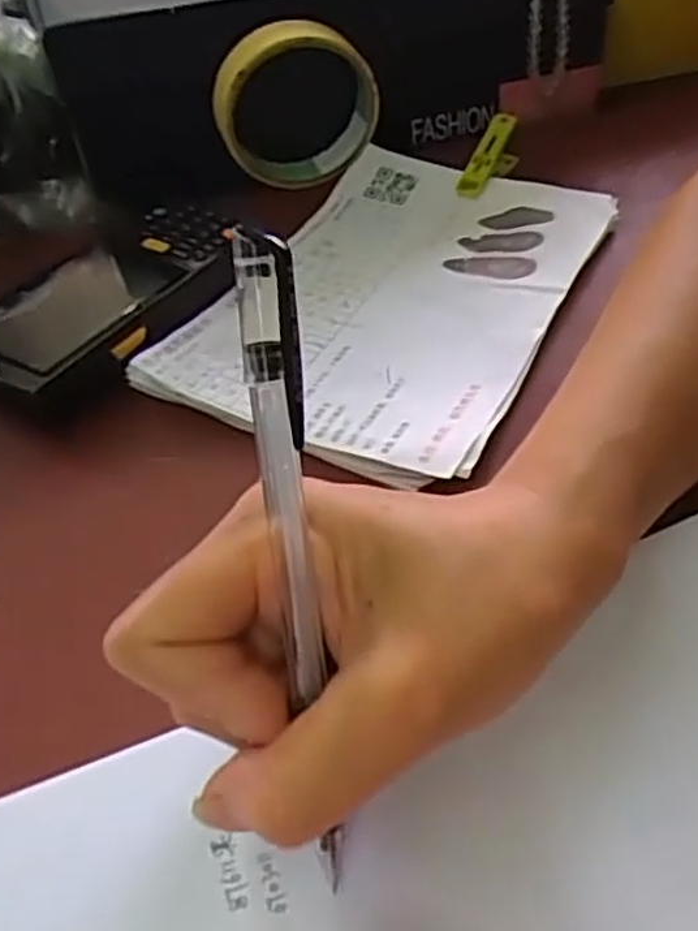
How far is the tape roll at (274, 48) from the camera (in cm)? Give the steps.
Opposite edges: (295, 19), (295, 191)
Physical span ≈ 9.3 cm
Apparent span = 191 − 19 = 172 px
Focal length ≈ 840 px
Distance from the camera = focal length × physical span / apparent span = 840 × 9.3 / 172 = 45.4 cm
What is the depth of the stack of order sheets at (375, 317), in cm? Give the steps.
Opposite edges: (144, 351), (471, 474)
Physical span ≈ 16.4 cm
Apparent span = √((471 − 144)² + (474 − 351)²) = 349 px
Distance from the camera = focal length × physical span / apparent span = 840 × 16.4 / 349 = 39.5 cm
